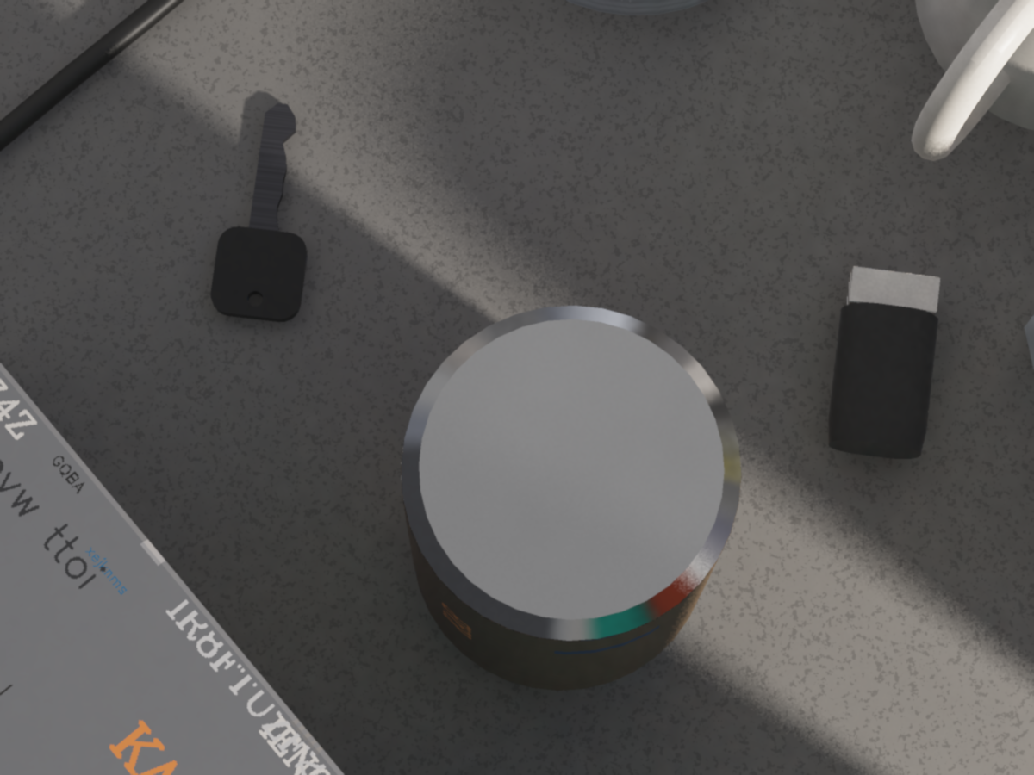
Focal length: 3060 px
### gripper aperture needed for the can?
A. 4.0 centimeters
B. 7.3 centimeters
B. 7.3 centimeters

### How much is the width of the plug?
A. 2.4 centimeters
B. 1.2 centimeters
A. 2.4 centimeters

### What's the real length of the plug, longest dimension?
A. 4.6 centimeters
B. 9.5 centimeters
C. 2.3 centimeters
A. 4.6 centimeters

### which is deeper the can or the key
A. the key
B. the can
A. the key

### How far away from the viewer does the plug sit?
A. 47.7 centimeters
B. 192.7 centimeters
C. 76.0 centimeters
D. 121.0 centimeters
C. 76.0 centimeters

